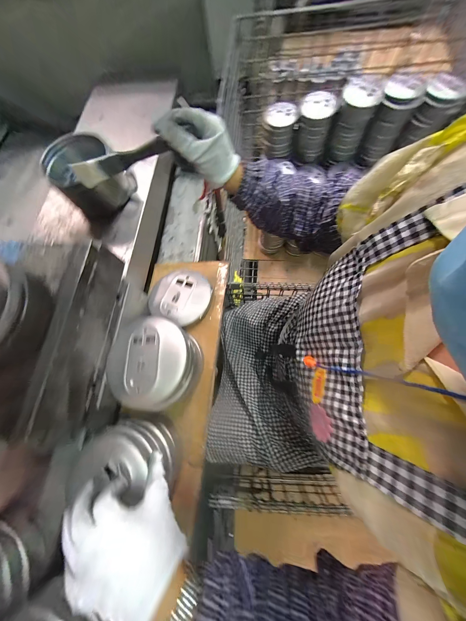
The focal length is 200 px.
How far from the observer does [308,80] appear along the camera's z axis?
1.25m

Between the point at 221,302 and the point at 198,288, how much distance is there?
6.1 centimetres

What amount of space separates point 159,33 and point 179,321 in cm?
103.1

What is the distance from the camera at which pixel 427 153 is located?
0.19 metres

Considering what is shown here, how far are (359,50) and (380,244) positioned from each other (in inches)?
65.33

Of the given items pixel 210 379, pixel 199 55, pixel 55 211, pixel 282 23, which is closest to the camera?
pixel 210 379

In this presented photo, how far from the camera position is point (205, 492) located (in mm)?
618

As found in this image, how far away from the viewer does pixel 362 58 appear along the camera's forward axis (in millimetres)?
1113

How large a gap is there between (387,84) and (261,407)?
117.7cm

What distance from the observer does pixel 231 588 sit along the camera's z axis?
0.640ft

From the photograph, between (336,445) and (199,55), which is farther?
(199,55)

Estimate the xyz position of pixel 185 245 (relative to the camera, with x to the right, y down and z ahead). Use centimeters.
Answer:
(-12.8, -17.6, 55.2)

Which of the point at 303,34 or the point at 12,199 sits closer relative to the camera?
the point at 12,199

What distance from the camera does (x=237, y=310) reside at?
70.1 centimetres

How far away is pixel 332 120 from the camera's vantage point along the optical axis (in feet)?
2.58

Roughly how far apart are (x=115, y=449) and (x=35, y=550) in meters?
0.17

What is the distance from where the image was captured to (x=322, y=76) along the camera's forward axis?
123.5cm

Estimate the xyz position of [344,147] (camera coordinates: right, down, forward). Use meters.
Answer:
(0.474, -0.695, 0.860)

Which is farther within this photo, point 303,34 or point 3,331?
point 303,34

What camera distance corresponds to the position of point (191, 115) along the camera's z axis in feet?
0.84

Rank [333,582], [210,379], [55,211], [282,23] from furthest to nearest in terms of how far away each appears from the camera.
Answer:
[282,23]
[55,211]
[210,379]
[333,582]

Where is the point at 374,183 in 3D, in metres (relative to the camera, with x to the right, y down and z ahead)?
(0.157, -0.142, 0.225)

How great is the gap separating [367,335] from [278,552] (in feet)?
3.47
